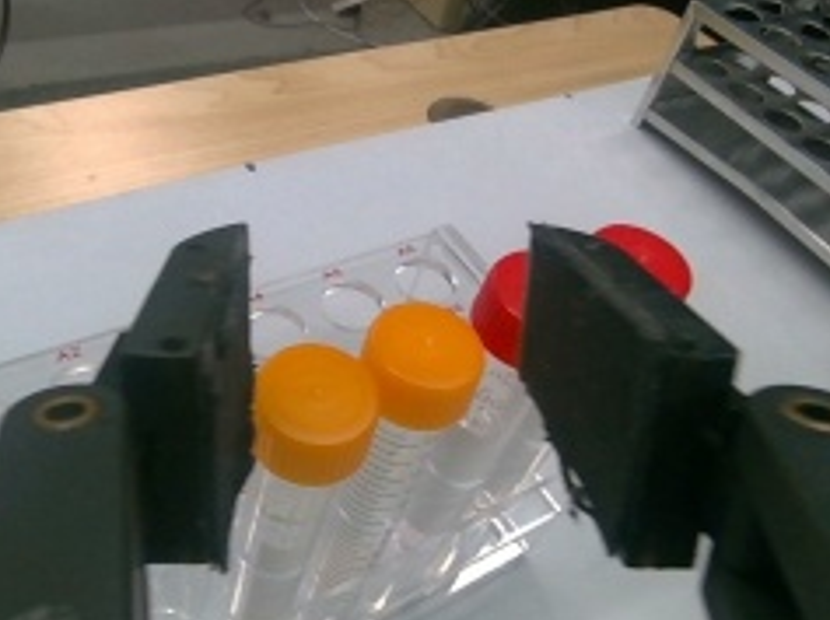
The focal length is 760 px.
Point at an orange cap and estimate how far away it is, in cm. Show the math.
Location: (313, 383)
Opposite edges: (315, 345), (315, 485)
Size in the image = 485 - 345 = 140 px
Physical size ≈ 2.2 cm
Depth = focal length · physical size / size in the image = 760 · 2.2 / 140 = 11.9 cm
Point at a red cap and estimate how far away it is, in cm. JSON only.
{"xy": [506, 285], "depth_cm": 13.4}
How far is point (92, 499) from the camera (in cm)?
6.1
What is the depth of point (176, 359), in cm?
7.5
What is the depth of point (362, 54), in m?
0.473
